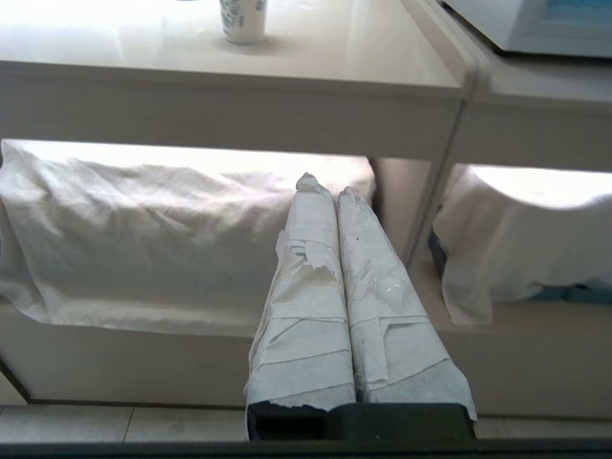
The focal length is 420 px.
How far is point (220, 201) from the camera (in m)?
0.797
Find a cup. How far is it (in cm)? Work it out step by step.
Position in the image: (238, 30)
Edge pixels: (222, 21), (264, 21)
Apparent size = 264 - 222 = 42 px
Physical size ≈ 5.4 cm
Distance = focal length · physical size / apparent size = 420 · 5.4 / 42 = 54.0 cm
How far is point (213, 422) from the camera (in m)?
1.068
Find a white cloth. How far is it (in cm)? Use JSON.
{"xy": [142, 225], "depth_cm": 78.9}
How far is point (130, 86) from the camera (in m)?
0.483
